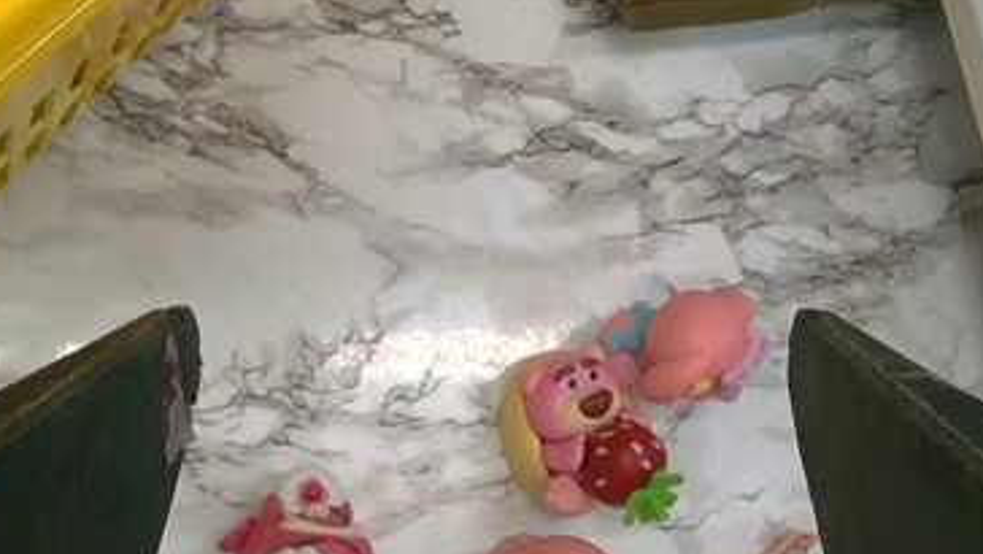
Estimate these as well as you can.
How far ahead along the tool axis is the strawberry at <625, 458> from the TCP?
8.6 centimetres
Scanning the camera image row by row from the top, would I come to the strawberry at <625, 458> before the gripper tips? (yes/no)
No
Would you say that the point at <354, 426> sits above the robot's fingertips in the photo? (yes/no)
No
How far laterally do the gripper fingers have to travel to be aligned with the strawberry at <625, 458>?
Right by 3.8 centimetres
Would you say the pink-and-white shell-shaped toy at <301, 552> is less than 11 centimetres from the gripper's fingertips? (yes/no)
No
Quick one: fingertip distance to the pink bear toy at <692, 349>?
25.0 centimetres
